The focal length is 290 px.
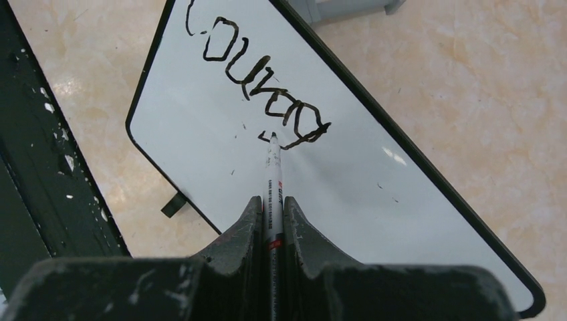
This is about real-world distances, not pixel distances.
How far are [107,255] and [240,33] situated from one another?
27.5 cm

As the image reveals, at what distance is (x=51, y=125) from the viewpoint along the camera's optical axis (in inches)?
11.83

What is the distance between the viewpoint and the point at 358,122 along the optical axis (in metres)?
0.167

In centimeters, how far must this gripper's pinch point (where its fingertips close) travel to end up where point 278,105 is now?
6.8

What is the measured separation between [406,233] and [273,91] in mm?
129

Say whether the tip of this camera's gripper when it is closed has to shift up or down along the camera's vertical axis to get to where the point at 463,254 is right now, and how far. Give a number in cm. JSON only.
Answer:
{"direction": "down", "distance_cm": 3.9}

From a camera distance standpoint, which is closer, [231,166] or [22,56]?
[231,166]

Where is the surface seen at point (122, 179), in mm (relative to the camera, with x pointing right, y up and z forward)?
(-175, -19, 310)

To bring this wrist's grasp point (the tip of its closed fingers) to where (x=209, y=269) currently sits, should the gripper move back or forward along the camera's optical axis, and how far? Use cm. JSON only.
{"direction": "back", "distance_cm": 11.5}

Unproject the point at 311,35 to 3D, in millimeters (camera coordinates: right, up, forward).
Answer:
(15, 68, 154)

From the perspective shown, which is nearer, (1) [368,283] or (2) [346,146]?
(1) [368,283]

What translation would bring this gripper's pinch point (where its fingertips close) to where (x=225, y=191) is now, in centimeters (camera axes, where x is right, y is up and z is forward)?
(-4.9, -0.6, 11.2)

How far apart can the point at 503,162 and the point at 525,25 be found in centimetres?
18.5

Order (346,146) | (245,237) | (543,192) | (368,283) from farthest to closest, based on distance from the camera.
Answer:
(543,192)
(346,146)
(245,237)
(368,283)

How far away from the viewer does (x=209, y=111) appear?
216mm

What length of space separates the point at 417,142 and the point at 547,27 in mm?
247

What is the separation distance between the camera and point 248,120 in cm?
20.3

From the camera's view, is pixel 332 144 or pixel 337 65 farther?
pixel 332 144

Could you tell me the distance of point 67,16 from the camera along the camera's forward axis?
30.6 cm

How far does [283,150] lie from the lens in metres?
0.204

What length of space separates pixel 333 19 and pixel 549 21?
0.984 feet

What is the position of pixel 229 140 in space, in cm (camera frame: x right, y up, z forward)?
(-4.2, 1.7, 22.3)

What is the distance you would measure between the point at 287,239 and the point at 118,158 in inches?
11.27

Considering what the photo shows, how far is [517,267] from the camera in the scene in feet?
0.561

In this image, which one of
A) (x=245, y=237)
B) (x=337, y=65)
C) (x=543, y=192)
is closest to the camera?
(x=245, y=237)

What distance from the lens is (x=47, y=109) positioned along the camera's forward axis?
0.986 feet

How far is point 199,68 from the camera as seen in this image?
0.199 metres
